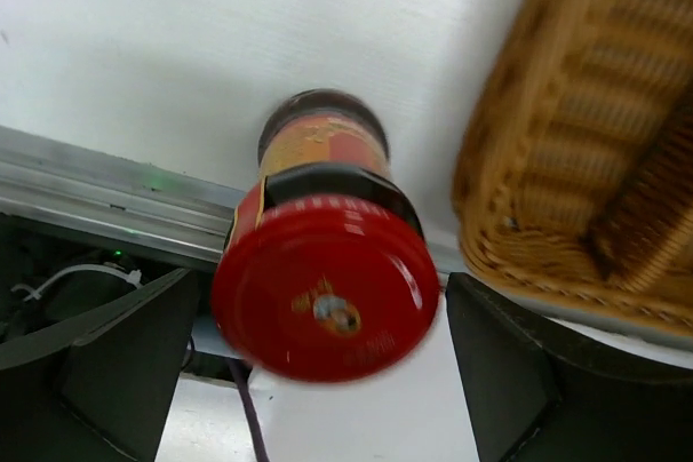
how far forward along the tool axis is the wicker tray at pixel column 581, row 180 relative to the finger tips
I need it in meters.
0.098 m.
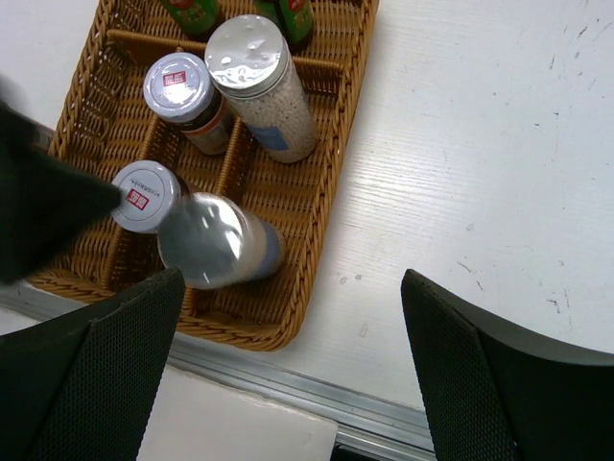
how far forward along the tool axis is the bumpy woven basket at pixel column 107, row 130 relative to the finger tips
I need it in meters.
0.282 m.
